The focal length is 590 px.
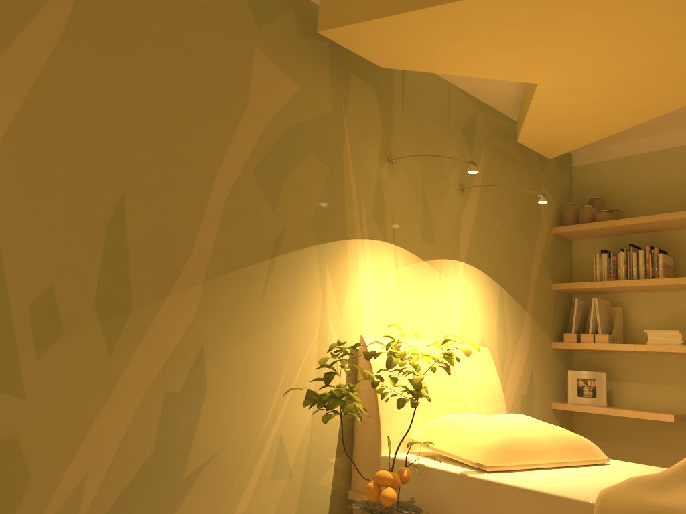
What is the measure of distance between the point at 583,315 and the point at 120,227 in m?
3.18

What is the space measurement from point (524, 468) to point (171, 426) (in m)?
1.37

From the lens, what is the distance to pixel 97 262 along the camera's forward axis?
1.98 metres

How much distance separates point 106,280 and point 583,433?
3409 millimetres

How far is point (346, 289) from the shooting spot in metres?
2.76

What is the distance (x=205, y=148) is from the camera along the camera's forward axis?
7.56 ft

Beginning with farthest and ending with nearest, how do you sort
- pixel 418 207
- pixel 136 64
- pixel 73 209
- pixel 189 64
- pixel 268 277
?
pixel 418 207 > pixel 268 277 > pixel 189 64 > pixel 136 64 > pixel 73 209

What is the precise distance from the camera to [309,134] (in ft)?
8.78

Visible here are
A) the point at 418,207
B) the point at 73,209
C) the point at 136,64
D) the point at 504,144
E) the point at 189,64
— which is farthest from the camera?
the point at 504,144

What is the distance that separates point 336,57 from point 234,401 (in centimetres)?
165

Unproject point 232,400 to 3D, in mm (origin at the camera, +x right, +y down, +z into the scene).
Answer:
(-428, 555, 2295)

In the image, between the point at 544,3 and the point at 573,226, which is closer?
the point at 544,3

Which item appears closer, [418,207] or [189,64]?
[189,64]

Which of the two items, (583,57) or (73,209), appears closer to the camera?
(73,209)

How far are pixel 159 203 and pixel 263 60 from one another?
2.67ft

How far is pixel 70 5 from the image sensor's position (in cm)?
199

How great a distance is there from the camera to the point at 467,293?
3.41 m

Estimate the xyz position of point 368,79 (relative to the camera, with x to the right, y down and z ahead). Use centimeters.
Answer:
(13, -89, 298)

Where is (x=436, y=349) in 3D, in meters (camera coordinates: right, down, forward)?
(0.48, 0.48, 3.05)

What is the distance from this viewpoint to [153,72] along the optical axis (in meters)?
2.18

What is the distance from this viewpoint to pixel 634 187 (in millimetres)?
4099

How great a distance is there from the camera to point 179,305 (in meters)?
2.18

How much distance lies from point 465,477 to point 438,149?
1.82 meters
